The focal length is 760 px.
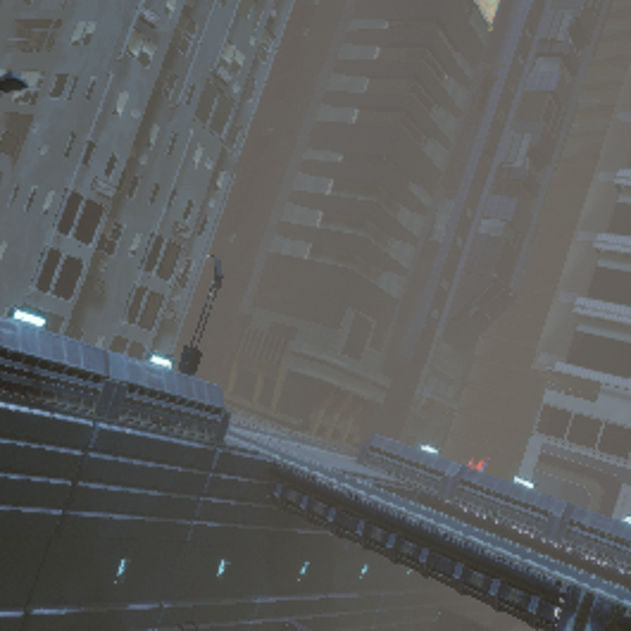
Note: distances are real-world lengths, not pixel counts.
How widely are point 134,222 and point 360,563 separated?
22.1m

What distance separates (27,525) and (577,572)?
1843 cm

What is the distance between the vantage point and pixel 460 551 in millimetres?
25768

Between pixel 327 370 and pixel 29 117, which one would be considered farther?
pixel 327 370

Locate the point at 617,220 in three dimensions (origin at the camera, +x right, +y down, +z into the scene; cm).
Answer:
(2644, -821, 6808)

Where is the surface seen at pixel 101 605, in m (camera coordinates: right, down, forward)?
(-7.22, 9.79, 25.01)

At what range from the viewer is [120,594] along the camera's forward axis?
2566cm

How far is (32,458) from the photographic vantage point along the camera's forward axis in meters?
21.4

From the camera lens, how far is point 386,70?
208 ft

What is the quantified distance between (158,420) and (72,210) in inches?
627

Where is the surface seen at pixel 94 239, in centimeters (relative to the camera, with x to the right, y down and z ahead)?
(-1137, -382, 3881)

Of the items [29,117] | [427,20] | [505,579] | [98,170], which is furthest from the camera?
[427,20]

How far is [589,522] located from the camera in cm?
3782

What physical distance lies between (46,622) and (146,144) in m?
27.0

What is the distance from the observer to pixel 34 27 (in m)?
43.3

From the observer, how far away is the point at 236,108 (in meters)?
44.8

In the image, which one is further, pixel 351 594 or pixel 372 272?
pixel 372 272

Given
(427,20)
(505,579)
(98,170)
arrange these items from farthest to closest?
1. (427,20)
2. (98,170)
3. (505,579)

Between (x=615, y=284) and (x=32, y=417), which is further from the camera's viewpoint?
(x=615, y=284)

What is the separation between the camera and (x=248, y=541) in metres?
30.7

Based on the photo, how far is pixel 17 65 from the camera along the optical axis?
41747 millimetres

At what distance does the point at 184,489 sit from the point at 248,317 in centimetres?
3792

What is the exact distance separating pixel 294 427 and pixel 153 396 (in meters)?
33.6
